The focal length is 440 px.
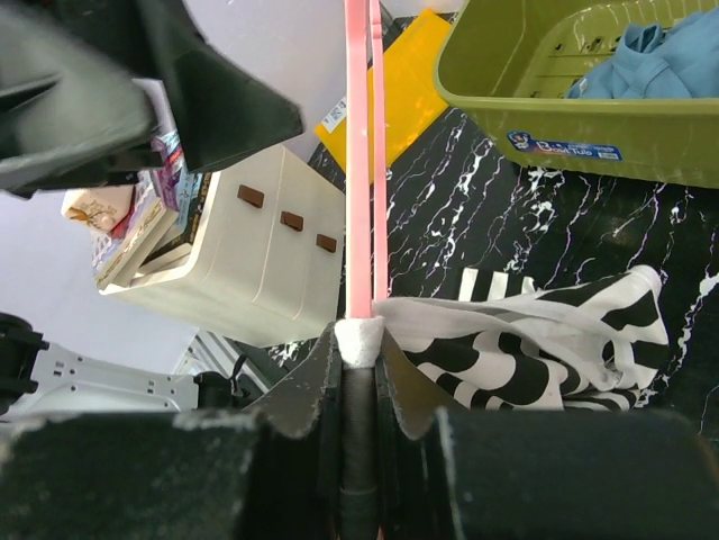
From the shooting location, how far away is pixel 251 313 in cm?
62.2

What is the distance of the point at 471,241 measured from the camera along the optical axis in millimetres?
592

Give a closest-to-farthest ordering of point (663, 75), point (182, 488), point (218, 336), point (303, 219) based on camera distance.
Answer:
point (182, 488) → point (663, 75) → point (303, 219) → point (218, 336)

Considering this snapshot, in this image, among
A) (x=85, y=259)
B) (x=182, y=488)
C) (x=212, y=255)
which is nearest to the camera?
(x=182, y=488)

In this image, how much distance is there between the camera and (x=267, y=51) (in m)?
0.818

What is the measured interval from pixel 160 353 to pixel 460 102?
0.754 meters

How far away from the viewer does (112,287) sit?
1.909 ft

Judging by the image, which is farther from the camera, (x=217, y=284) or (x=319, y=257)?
(x=319, y=257)

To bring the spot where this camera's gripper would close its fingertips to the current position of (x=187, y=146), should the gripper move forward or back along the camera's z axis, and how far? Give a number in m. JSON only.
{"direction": "forward", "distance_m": 0.077}

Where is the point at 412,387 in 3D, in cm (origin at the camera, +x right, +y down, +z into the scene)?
(1.0, 2.3, 8.9)

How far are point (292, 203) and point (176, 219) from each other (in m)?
0.183

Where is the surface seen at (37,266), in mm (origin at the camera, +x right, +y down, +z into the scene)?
(-528, -14, 704)

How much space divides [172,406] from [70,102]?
501 millimetres

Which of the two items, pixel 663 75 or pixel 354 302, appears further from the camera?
pixel 663 75

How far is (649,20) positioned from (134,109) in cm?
62.9

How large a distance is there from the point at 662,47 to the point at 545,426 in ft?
1.769

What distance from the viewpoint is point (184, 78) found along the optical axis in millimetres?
214

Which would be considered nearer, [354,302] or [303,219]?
[354,302]

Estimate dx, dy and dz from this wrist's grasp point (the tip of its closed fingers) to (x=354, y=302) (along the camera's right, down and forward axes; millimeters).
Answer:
(-1, -12, -30)

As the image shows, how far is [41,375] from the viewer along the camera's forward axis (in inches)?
17.61

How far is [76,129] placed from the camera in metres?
0.135

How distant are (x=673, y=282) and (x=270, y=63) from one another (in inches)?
29.50

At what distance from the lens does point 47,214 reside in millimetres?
688

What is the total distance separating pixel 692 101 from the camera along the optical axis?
0.312 metres

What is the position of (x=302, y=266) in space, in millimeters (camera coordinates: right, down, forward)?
(-91, -13, 658)

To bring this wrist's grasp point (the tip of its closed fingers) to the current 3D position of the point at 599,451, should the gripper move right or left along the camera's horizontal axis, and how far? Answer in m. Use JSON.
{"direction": "right", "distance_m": 0.019}

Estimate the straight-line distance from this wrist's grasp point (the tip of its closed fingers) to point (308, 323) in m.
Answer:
0.518
